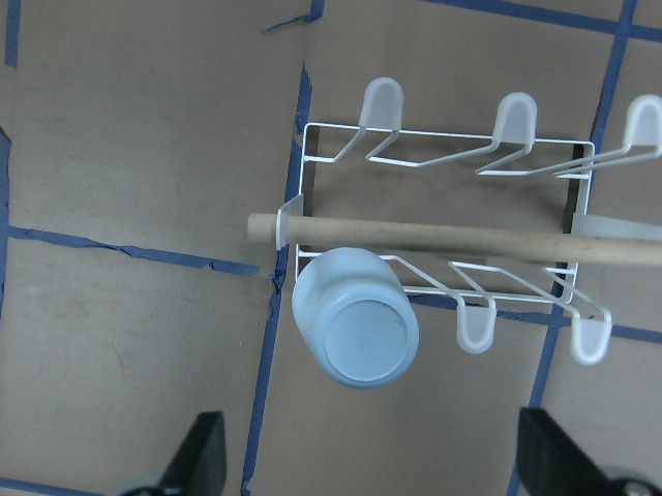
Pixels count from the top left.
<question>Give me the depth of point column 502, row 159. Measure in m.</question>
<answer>0.385 meters</answer>
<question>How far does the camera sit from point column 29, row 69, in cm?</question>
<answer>38.1 centimeters</answer>
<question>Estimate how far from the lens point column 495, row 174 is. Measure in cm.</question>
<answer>38.6 centimeters</answer>
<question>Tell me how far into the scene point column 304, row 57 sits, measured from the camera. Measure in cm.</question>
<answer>37.6 centimeters</answer>
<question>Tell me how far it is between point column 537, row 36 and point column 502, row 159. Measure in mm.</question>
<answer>97 millimeters</answer>
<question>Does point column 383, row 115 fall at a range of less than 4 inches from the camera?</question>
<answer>no</answer>
